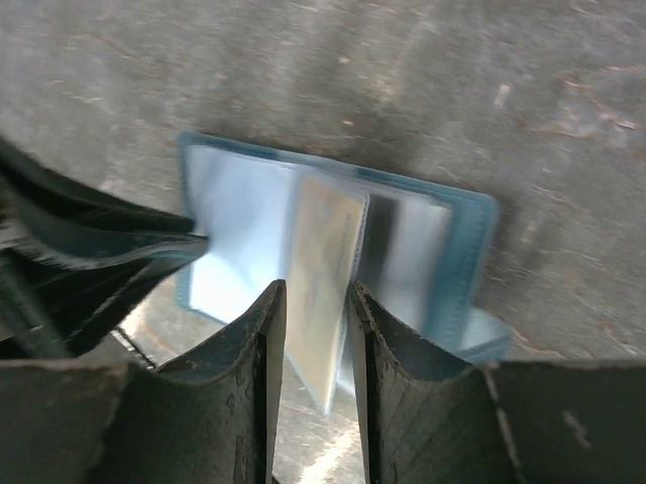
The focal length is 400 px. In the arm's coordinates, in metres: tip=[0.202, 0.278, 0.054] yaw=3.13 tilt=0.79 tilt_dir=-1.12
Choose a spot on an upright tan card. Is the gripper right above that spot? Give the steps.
Upright tan card: at (325, 272)
Going straight down, the gripper lands at: (327, 281)
Offset right in the picture ~ -0.002 m
Offset up in the picture ~ 0.004 m
Picture right, in the arm's axes = (cos(yaw), sin(yaw)) = (cos(3.13), sin(3.13)) = (-1.000, 0.012)
Picture up, in the arm's axes = (-sin(yaw), cos(yaw)) = (-0.012, -1.000)
Move = offset right * picture right + offset up * picture up = -0.002 * (-1.000, 0.012) + 0.004 * (-0.012, -1.000) = (0.002, -0.004) m
Goal = tip + move = (0.202, 0.278) + (0.002, -0.004) = (0.204, 0.274) m
Length of the move = sqrt(0.002**2 + (-0.004)**2) = 0.004 m
Lined up (within 0.02 m)? 0.004 < 0.02, so yes
